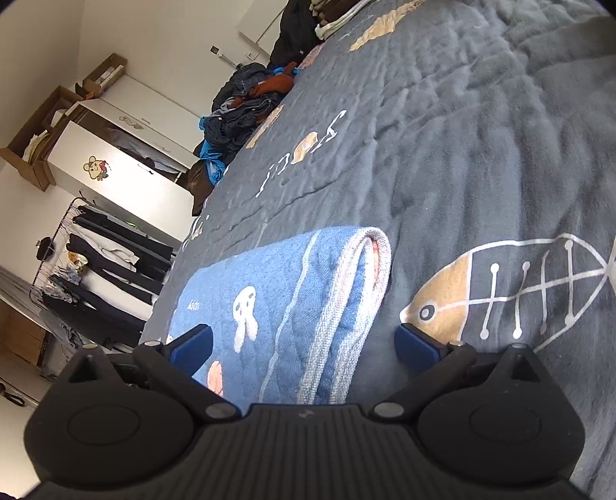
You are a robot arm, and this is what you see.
(1) Estimate, in the real 3D scene, the distance from point <372, 251> to point <419, 220>. I need it in centimeters. Roughly is fine. Format: JSON
Solution: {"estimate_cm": 3}
(2) Depth estimate for the bedspread seen at <481, 154>, please. I need it in centimeters. Roughly is fine. Format: JSON
Solution: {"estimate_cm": 13}
